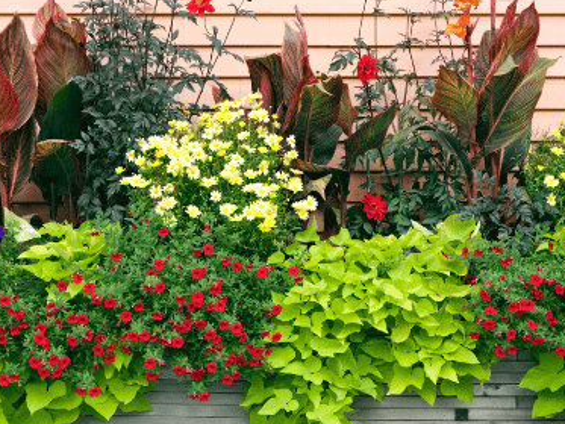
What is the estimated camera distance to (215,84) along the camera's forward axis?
3.29 metres

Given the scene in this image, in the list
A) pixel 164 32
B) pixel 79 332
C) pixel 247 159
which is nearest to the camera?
pixel 79 332

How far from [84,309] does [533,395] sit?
5.02ft

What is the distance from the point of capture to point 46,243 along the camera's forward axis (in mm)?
2662

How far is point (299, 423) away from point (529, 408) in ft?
2.60

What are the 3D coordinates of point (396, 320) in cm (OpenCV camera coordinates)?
(37, 35, 246)

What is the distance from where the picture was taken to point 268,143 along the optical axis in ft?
9.00

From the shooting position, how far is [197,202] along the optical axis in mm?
2687

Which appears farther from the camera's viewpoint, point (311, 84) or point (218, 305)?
point (311, 84)

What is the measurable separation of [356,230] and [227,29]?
3.55 ft

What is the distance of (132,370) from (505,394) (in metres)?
1.25

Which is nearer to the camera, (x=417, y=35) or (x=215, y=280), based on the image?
(x=215, y=280)

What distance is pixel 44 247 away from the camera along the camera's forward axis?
247cm

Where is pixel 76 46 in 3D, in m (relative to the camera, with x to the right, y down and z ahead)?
(-0.81, -0.65, 2.91)

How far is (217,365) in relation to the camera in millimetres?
2350

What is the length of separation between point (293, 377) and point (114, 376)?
1.89 feet

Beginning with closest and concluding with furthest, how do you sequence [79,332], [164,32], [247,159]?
[79,332]
[247,159]
[164,32]

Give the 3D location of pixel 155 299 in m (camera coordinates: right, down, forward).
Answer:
(-0.40, 0.28, 2.37)

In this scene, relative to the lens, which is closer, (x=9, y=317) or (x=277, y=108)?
(x=9, y=317)

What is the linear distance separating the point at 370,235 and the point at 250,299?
2.59 feet

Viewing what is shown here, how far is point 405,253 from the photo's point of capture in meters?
2.69

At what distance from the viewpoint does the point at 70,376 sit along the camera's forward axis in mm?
2341

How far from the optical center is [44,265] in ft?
7.93
